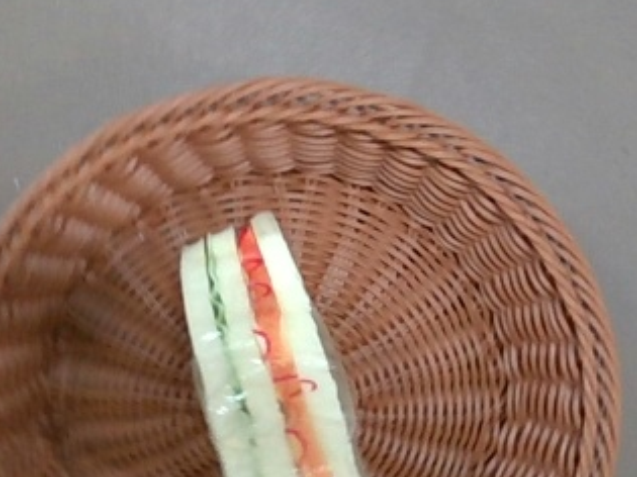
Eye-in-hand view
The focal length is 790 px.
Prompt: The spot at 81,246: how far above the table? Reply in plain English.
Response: Its height is 2.6 centimeters.

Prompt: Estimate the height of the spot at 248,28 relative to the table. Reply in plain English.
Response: Its height is 0.0 centimeters.

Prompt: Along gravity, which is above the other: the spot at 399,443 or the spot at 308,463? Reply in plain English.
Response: It's the spot at 308,463.

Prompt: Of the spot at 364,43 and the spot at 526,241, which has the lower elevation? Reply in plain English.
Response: It's the spot at 364,43.

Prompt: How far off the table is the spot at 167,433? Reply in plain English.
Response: It's 1.8 centimeters up.

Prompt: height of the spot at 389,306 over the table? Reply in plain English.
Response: It's 1.8 centimeters up.

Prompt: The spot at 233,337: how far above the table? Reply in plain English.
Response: It's 7.3 centimeters up.

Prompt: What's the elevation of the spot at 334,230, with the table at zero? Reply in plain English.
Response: Its height is 1.7 centimeters.

